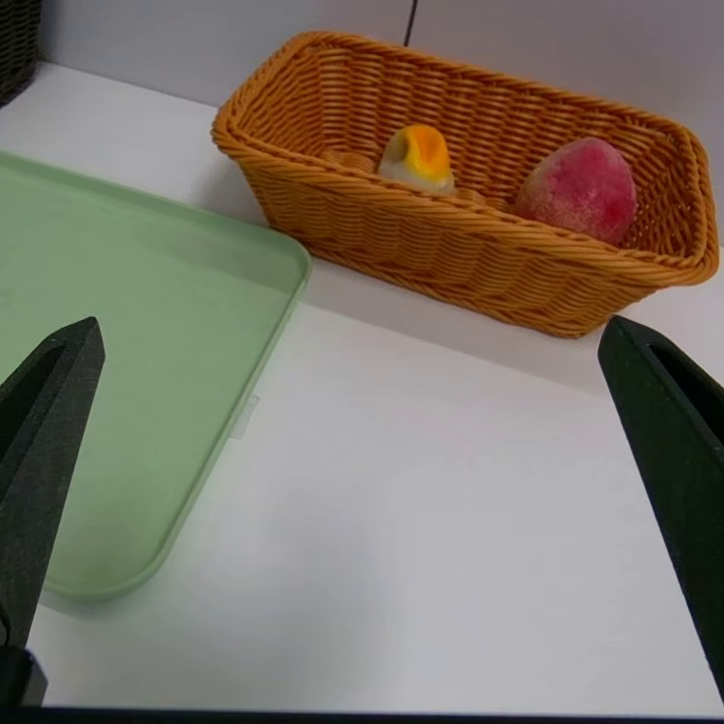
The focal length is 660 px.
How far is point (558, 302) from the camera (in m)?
0.39
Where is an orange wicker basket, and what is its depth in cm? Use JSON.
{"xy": [343, 86], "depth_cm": 50.3}
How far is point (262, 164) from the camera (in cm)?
36.3
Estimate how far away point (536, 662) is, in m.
0.28
